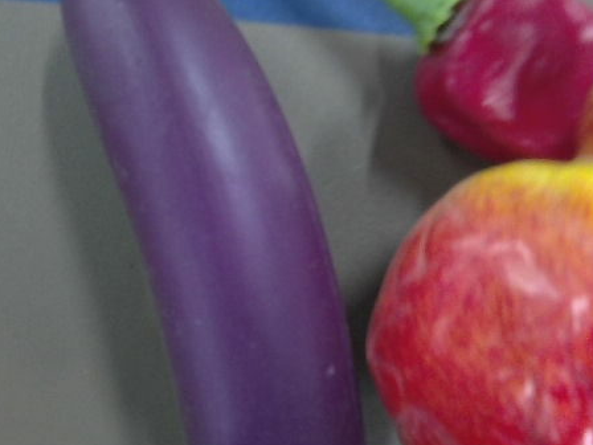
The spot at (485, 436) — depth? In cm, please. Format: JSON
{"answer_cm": 10.0}
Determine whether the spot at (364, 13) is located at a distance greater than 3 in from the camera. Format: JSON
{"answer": true}
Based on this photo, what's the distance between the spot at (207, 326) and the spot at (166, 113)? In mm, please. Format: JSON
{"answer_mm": 41}
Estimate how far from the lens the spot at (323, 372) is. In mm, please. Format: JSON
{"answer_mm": 119}
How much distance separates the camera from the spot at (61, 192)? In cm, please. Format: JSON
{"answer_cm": 16.1}
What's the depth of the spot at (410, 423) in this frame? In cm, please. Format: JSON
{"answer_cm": 10.9}
